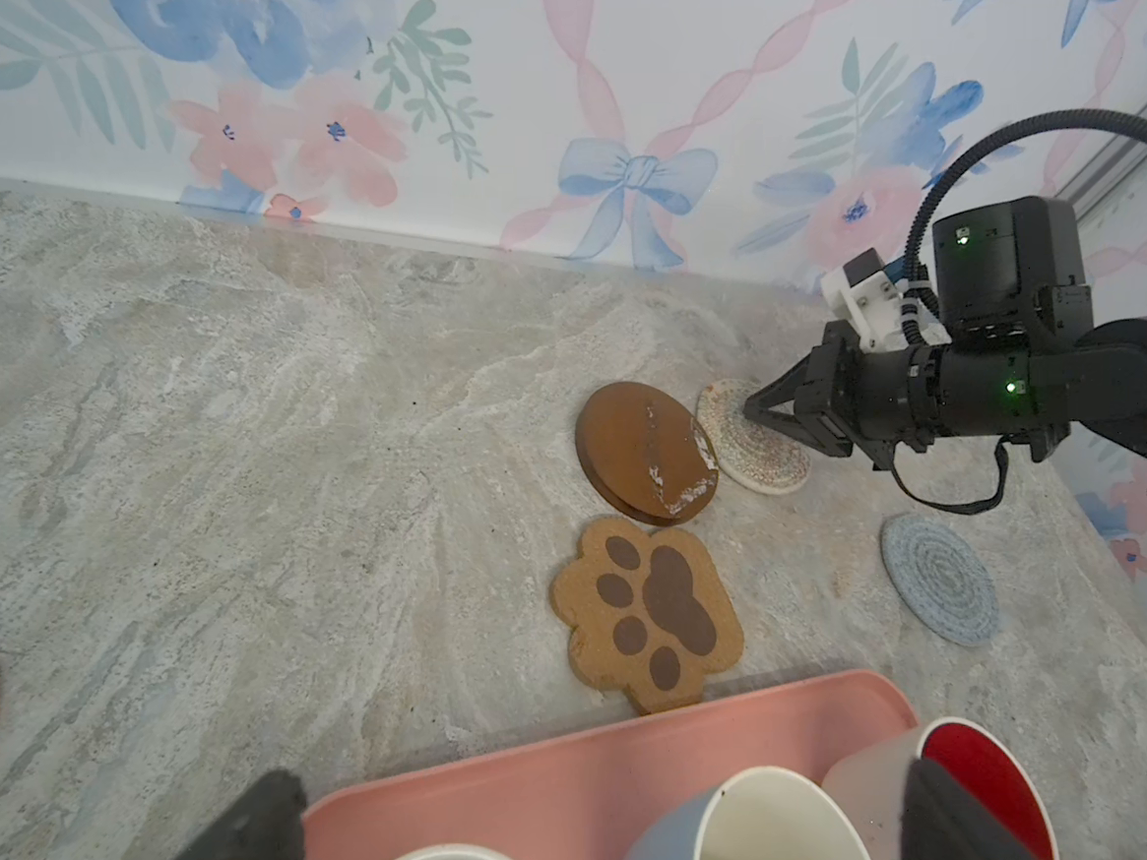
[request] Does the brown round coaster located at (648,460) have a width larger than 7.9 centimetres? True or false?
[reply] True
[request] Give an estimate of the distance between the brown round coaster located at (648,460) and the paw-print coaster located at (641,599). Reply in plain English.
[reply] Around 9.4 centimetres, point to point.
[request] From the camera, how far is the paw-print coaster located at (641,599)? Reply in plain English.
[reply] Roughly 39.3 centimetres.
